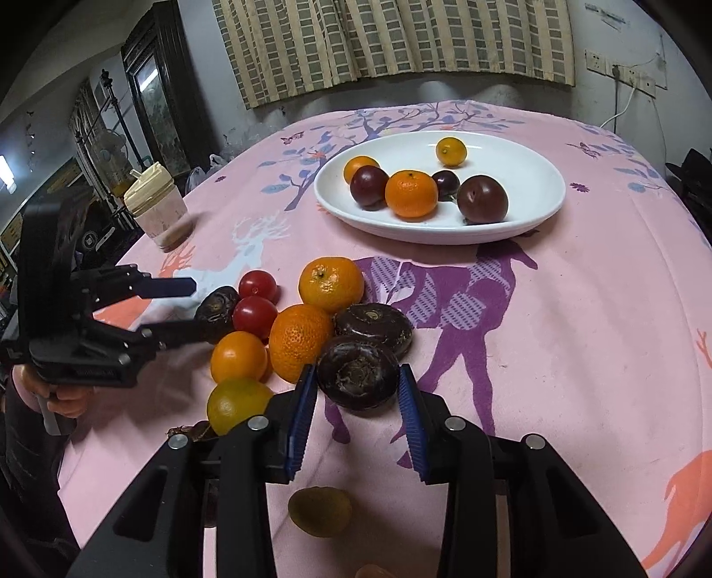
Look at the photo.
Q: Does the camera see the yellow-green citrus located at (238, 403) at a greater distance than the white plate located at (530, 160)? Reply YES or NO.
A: NO
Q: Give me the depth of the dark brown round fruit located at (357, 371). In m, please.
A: Around 0.121 metres
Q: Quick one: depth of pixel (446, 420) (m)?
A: Around 0.077 metres
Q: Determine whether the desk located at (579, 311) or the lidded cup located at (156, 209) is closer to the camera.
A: The desk
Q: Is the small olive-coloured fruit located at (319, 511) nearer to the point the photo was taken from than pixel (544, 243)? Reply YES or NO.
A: YES
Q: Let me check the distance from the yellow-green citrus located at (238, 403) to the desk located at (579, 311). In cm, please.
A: Around 20.5 centimetres
